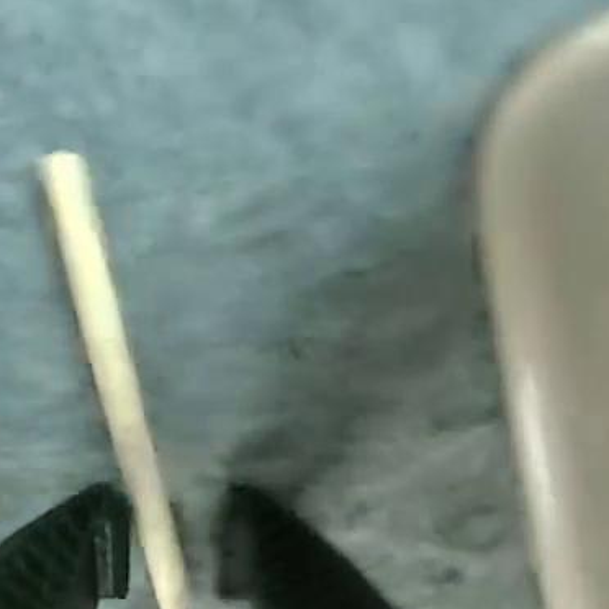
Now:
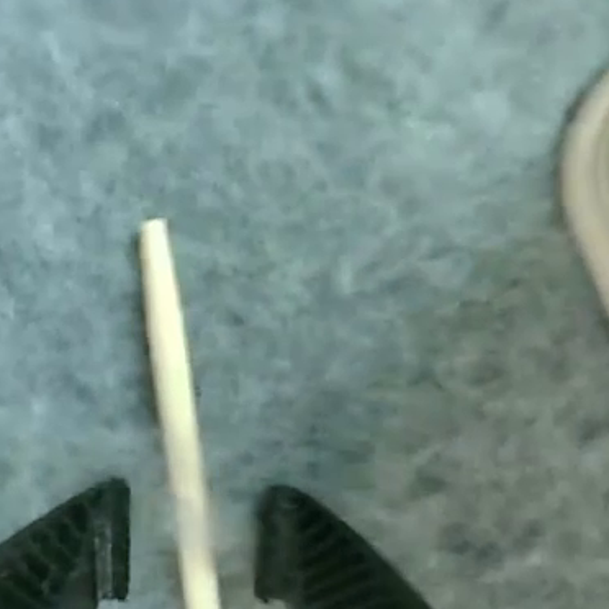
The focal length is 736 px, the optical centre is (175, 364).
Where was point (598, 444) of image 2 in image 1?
[454, 437]
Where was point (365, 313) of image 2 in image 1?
[237, 264]
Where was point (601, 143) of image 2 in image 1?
[534, 117]
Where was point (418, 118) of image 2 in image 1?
[336, 46]
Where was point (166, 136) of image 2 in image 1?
[33, 18]
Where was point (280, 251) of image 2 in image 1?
[152, 178]
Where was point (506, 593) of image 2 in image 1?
hidden
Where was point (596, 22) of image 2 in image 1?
out of view
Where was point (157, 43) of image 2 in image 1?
out of view
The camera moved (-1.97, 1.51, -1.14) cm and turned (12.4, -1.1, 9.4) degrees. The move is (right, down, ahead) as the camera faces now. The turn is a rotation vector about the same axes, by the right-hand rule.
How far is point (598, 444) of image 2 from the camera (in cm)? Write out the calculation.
Same point in image 1: (454, 437)
Lens distortion: small
Corrected for the turn = (454, 437) rotated by (-12.4, 1.1, -9.4) degrees = (504, 553)
Shift in y = 553 - 444 = 109 px
Pixels from centre = 553 - 364 = 189 px
Depth = (focal length * move down - pixels from centre * move ahead) / shift = (736 * 1.51 - 189 * (-1.14)) / 109 = (1111.36 - (-215.46)) / 109 = 1326.82 / 109 = 12.2 cm
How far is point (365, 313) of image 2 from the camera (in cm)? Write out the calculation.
Same point in image 1: (237, 264)
Lens distortion: small
Corrected for the turn = (237, 264) rotated by (-12.4, 1.1, -9.4) degrees = (247, 413)
Shift in x = 247 - 365 = -118 px
Pixels from centre = 247 - 175 = 72 px
Depth = (focal length * move right - pixels from centre * move ahead) / shift = (736 * (-1.97) - 72 * (-1.14)) / (-118) = (-1449.92 - (-82.08)) / (-118) = -1367.84 / (-118) = 11.6 cm
